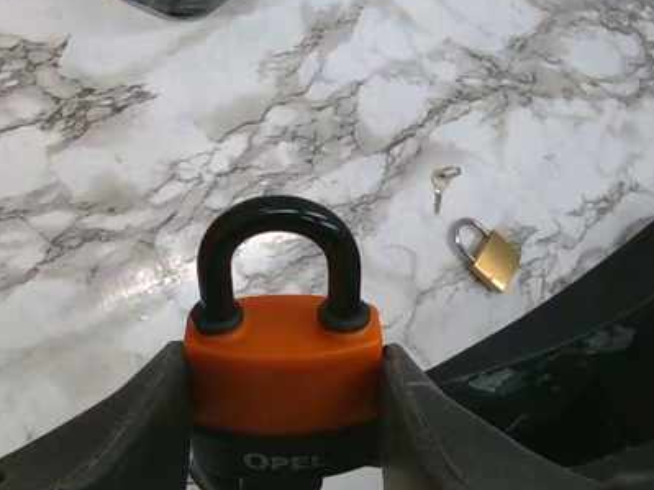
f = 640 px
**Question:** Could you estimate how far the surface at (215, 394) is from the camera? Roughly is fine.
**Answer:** Close to 13 centimeters.

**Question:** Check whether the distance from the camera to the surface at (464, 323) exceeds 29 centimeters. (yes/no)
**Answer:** Yes

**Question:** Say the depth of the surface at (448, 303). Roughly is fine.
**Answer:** 46 centimeters or so.

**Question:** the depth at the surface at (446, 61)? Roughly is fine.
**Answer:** The camera is 51 centimeters from the surface at (446, 61).

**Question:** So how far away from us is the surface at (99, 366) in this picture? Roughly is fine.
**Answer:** I'd say 34 centimeters.

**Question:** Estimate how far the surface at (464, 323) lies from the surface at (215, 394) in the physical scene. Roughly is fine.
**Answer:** That's roughly 35 centimeters.

